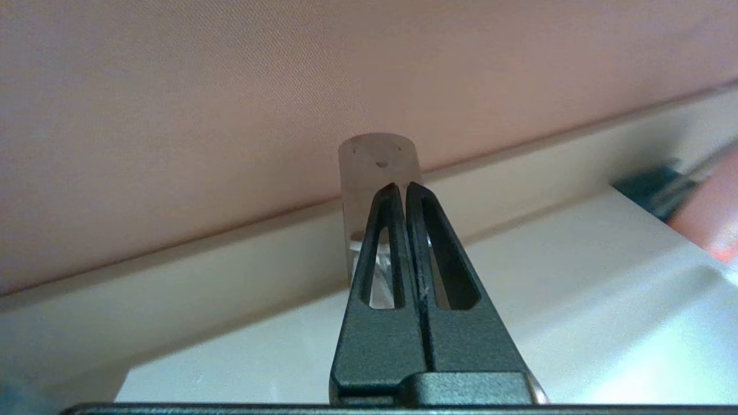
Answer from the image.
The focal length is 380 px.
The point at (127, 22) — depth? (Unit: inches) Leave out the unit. 6.7
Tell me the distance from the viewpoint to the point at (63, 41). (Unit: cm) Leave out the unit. 16.5
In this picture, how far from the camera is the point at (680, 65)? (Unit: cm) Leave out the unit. 36.2
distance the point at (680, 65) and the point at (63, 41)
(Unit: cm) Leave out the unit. 48.9
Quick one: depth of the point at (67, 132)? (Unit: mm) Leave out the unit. 188
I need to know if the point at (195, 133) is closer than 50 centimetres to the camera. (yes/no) yes
